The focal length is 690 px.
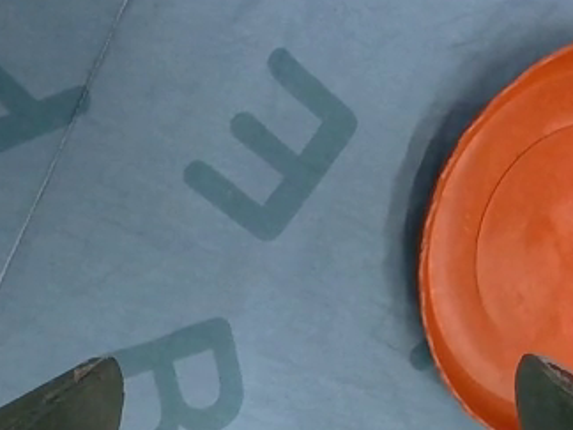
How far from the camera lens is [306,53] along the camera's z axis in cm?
24.8

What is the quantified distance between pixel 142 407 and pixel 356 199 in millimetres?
109

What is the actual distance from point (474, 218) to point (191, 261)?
0.374 ft

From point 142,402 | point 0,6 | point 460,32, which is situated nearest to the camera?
point 0,6

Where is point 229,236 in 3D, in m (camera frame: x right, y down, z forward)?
(-0.020, 0.008, 0.247)

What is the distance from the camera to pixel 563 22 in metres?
0.279

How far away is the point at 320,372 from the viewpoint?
0.265 meters

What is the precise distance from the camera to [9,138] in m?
0.222

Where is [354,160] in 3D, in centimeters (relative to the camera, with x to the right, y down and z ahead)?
(2.5, -2.0, 25.8)

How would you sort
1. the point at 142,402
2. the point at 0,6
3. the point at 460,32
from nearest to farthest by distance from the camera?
the point at 0,6, the point at 142,402, the point at 460,32

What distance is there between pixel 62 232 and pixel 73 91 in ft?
0.149

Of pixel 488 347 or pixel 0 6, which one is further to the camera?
pixel 488 347

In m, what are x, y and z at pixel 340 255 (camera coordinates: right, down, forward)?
(0.021, 0.016, 0.261)

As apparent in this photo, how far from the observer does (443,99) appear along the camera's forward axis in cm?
26.6

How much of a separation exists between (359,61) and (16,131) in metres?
0.119

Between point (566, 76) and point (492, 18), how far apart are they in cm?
3.9

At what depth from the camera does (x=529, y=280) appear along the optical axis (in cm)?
28.8

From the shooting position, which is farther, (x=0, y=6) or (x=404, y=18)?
(x=404, y=18)

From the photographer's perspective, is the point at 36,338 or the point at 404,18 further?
the point at 404,18

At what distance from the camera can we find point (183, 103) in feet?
0.775

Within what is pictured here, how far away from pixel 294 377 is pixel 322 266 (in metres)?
0.044

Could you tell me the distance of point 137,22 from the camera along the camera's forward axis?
22.9 centimetres

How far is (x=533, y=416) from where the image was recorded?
0.133 metres
